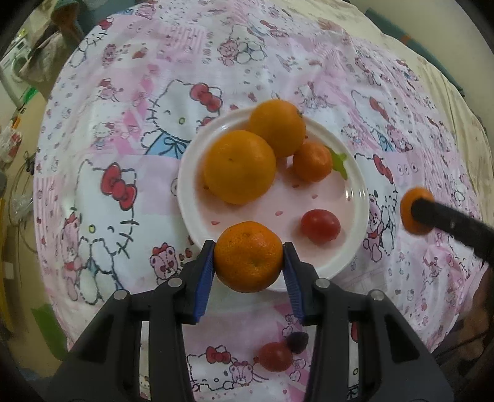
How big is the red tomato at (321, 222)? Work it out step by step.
Physical size ≈ 3.2 cm
Edge pixels: (310, 240), (330, 211)
Size in pixels = √((330 − 310)² + (240 − 211)²) = 35 px
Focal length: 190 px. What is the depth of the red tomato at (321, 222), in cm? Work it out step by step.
Depth = focal length × physical size / size in pixels = 190 × 3.2 / 35 = 17.4 cm
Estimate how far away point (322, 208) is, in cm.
19.8
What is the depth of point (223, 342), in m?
0.13
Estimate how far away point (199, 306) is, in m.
0.07
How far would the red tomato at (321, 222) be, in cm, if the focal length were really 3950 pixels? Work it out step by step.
Depth = focal length × physical size / size in pixels = 3950 × 3.2 / 35 = 361.1 cm
